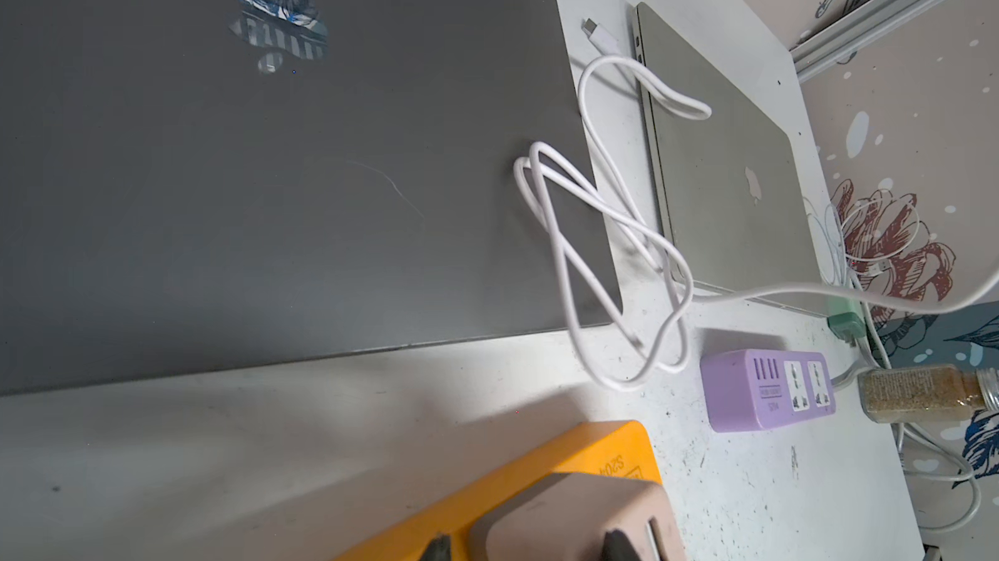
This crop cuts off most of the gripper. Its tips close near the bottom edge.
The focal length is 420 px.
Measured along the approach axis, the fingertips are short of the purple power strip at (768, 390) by 16.2 centimetres.
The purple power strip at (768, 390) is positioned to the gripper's right.
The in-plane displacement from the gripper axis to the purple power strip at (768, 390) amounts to 16.2 centimetres to the right and 7.8 centimetres down.
